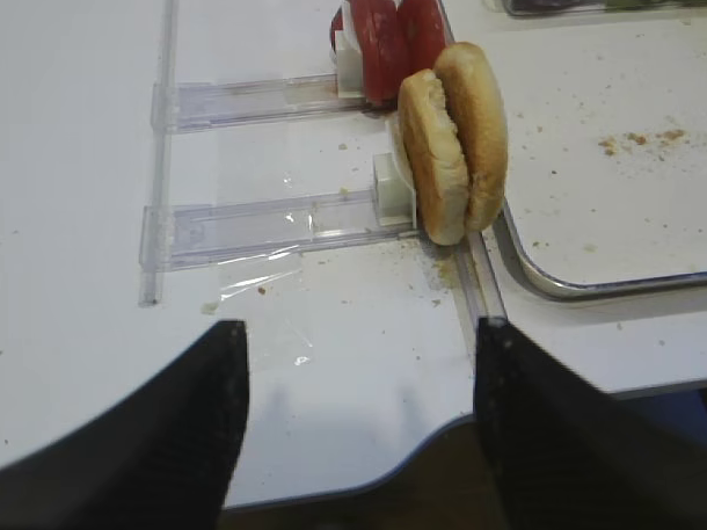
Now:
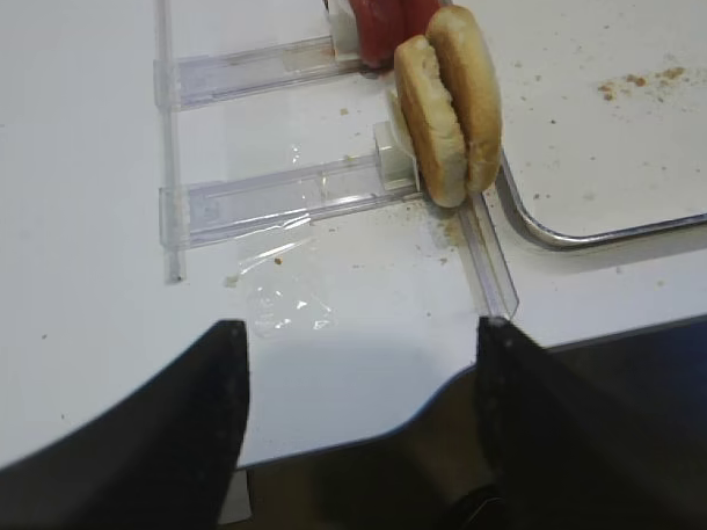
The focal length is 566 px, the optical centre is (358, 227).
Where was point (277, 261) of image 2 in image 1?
[261, 290]
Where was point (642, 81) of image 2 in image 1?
[643, 140]
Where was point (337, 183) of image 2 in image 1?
[331, 216]
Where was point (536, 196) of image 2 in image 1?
[535, 244]
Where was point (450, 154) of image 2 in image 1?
[452, 185]
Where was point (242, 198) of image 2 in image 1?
[231, 224]
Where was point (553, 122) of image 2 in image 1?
[554, 172]
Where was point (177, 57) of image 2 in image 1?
[179, 82]
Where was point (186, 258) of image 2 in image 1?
[164, 280]
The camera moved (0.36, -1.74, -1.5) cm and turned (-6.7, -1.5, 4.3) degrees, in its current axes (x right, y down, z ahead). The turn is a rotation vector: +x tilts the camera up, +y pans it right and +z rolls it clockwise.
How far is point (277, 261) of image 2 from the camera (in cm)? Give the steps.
Same point in image 1: (261, 290)
Lens distortion: small
With the camera's turn undone = (261, 290) rotated by (6.7, 1.5, -4.3) degrees = (279, 230)
Shift in y = 230 - 261 = -31 px
Pixels from centre = 230 - 227 = 3 px
Depth = (focal length × move down - pixels from centre × move ahead) / shift = (566 × (-1.74) - 3 × (-1.5)) / (-31) = (-984.84 - (-4.5)) / (-31) = -980.34 / (-31) = 31.6 cm
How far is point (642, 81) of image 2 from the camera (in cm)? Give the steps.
Same point in image 1: (643, 140)
Lens distortion: small
With the camera's turn undone = (643, 140) rotated by (6.7, 1.5, -4.3) degrees = (660, 46)
Shift in y = 46 - 81 = -35 px
Pixels from centre = 46 - 227 = -181 px
Depth = (focal length × move down - pixels from centre × move ahead) / shift = (566 × (-1.74) - (-181) × (-1.5)) / (-35) = (-984.84 - 271.5) / (-35) = -1256.34 / (-35) = 35.9 cm
